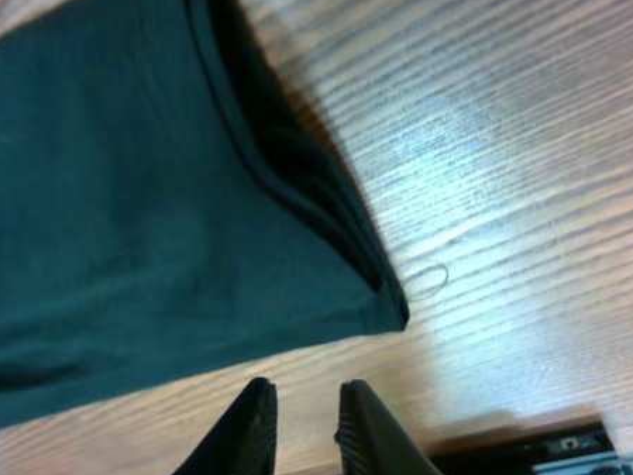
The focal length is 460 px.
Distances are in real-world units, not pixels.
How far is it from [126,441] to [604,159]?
1.127 feet

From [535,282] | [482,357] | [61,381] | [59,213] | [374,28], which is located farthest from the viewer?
[61,381]

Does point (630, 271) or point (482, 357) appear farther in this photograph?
point (482, 357)

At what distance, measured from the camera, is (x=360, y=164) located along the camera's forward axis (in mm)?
173

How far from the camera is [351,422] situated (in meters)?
0.08

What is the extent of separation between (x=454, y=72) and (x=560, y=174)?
0.201ft

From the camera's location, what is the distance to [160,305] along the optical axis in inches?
8.73

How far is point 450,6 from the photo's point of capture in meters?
0.14

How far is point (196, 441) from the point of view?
1.075 ft

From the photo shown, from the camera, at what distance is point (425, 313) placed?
0.23 m

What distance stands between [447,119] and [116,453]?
33.9cm

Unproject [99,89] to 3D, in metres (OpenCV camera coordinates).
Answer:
(-0.074, -0.051, 0.154)

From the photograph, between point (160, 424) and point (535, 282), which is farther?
point (160, 424)

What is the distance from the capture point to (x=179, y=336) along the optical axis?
0.24 m

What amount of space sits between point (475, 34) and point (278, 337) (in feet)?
0.54

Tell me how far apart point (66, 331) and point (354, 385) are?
208mm

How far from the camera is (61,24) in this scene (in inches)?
5.53

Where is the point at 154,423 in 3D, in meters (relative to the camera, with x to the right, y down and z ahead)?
(-0.112, 0.128, 0.311)

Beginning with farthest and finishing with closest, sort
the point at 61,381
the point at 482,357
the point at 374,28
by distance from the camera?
the point at 61,381 > the point at 482,357 > the point at 374,28

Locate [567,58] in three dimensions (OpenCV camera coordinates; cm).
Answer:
(8.0, -5.7, 14.6)

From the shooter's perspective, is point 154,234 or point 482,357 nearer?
point 154,234

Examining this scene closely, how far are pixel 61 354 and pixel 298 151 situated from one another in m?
0.19

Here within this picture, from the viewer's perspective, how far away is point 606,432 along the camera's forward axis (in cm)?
30.4
